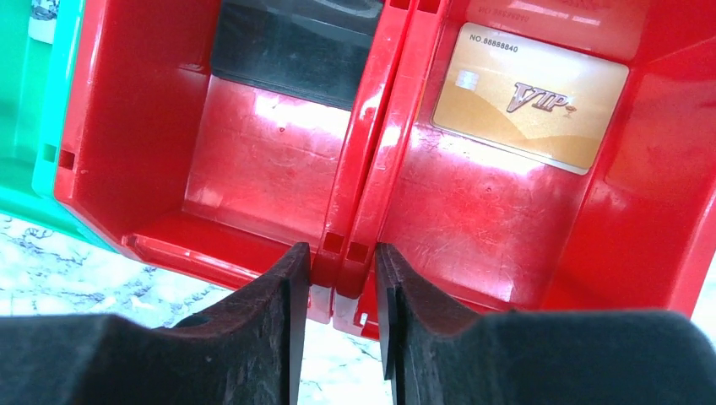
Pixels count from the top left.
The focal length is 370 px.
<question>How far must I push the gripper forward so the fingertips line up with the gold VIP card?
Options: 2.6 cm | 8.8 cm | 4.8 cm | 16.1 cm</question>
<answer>8.8 cm</answer>
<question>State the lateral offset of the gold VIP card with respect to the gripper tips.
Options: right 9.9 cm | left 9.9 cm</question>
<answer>right 9.9 cm</answer>
